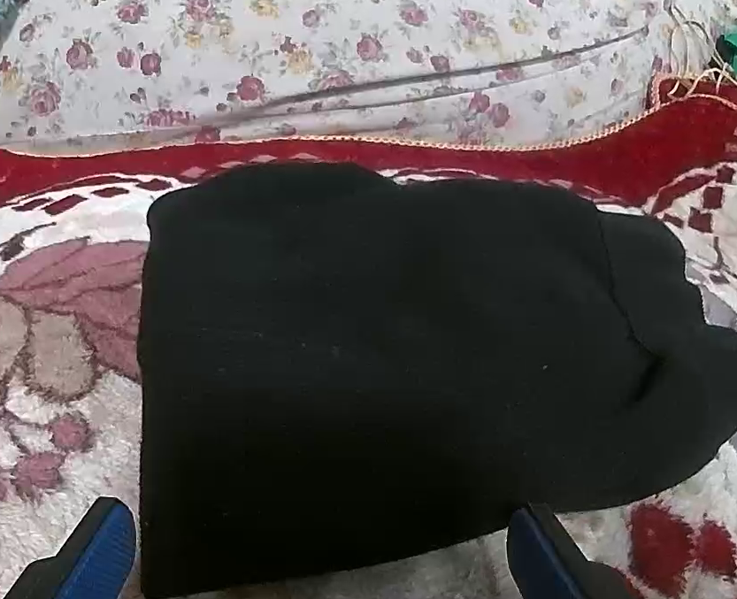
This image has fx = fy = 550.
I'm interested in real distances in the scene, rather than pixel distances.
Distance between the point at x=199, y=452 and the point at x=661, y=470 please
Roughly is fine. Say it as you would aloud.
Answer:
Fourteen centimetres
From this vantage point, how far off is the point at x=143, y=367? Roughly is fine. Say it as you would aloud.
Answer:
Fifteen centimetres
Tell me the distance between the camera and the point at x=661, y=470. Roughly is fine. Say it as you would aloud.
Answer:
Sixteen centimetres
Depth of the point at x=531, y=402 from the viewer? Roughly is fine. Say it as you would aloud.
Answer:
Fifteen centimetres
Given the point at x=446, y=370 and the point at x=199, y=452, return the one closer to the camera.
Answer:
The point at x=199, y=452
From where this photo was taken, how far away is the point at x=576, y=473? Roughly is fine. Say it as you would aloud.
Answer:
Fifteen centimetres
Where along the depth axis is the point at x=231, y=301, counting from the camera? Roughly is fine. Say it as you would aloud.
Answer:
Sixteen centimetres
